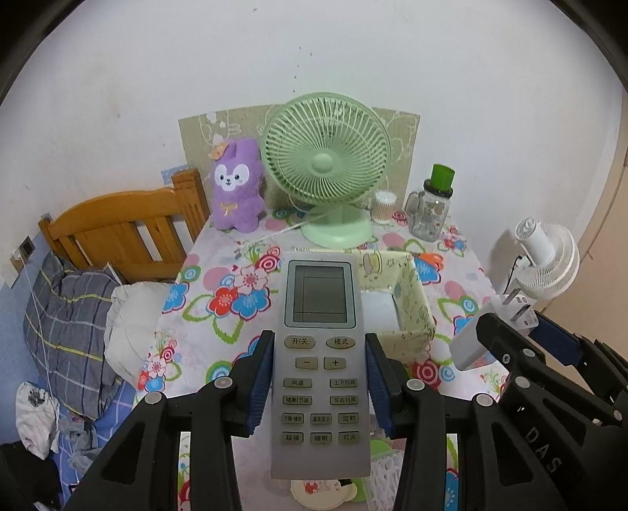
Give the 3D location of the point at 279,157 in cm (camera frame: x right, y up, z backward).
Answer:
(-6.2, 19.5, -36.3)

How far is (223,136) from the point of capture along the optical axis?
49.4 cm

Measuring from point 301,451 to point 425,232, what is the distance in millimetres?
558

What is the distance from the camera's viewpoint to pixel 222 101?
1.394 ft

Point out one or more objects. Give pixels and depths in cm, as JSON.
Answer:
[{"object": "grey remote", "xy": [320, 366], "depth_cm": 10.3}, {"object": "floral table", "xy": [220, 252], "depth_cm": 52.2}]

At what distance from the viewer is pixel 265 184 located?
1.966 ft

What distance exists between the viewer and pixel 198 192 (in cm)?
56.1

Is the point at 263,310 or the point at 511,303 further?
the point at 263,310

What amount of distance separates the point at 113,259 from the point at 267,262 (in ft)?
2.44

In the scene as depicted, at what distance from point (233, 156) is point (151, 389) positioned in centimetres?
51.3

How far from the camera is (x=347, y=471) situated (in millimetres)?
76

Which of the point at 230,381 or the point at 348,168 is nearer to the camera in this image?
the point at 230,381

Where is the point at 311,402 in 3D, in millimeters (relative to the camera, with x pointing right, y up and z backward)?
(-2, -55, -94)

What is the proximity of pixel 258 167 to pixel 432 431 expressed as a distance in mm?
566

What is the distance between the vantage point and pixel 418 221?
536 millimetres

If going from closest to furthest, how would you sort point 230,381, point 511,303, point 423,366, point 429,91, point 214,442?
1. point 214,442
2. point 230,381
3. point 511,303
4. point 423,366
5. point 429,91

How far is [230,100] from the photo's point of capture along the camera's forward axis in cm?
42.6

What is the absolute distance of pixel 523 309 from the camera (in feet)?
0.36
